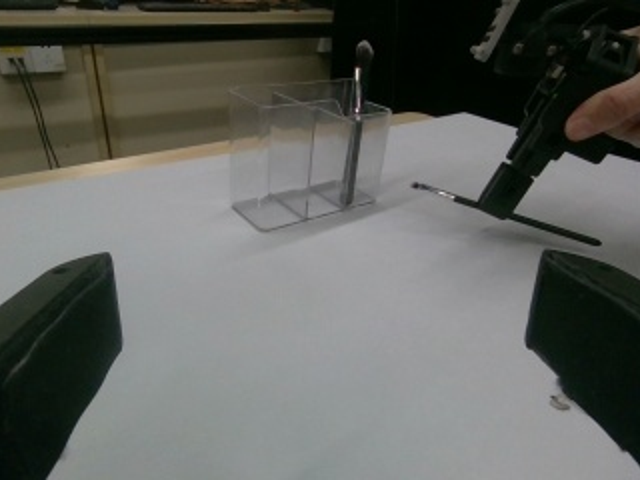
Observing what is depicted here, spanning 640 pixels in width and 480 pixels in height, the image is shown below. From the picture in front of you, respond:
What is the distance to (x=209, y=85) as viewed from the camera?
161.5 cm

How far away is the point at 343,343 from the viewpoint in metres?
0.25

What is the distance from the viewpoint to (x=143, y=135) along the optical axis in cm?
152.6

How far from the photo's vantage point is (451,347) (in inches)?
9.94

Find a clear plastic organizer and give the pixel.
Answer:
[307, 151]

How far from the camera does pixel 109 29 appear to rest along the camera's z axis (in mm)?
967

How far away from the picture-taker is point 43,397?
0.06m

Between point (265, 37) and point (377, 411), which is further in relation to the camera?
point (265, 37)

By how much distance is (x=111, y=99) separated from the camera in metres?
1.40

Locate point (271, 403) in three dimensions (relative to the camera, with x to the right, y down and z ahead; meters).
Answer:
(-0.024, 0.078, 0.207)

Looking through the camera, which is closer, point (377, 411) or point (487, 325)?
point (377, 411)

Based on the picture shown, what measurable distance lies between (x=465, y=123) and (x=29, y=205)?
1.930ft

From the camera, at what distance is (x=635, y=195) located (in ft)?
1.57

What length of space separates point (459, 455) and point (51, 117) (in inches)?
59.35

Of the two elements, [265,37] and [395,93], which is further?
[395,93]

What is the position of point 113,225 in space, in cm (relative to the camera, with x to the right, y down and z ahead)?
(-16.6, -1.2, 33.4)

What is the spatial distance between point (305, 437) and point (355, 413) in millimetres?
28

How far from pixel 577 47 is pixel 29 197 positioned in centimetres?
43.2

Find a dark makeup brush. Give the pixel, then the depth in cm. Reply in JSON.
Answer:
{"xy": [353, 121], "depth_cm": 34.5}
